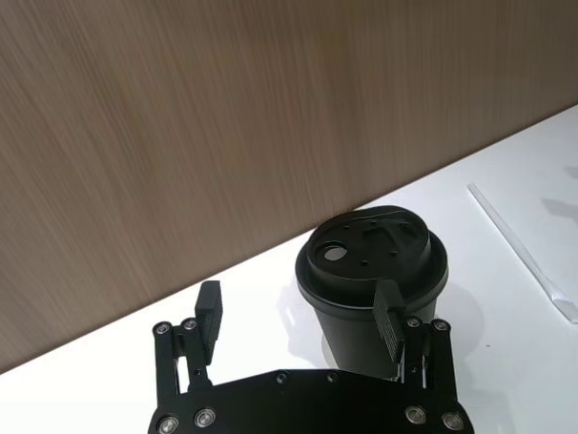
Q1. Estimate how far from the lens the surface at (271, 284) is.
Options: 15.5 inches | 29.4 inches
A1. 15.5 inches

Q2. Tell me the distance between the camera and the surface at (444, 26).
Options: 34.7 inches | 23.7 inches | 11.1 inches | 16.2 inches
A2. 16.2 inches

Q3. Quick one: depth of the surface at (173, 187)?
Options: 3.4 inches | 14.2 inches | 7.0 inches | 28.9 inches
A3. 14.2 inches

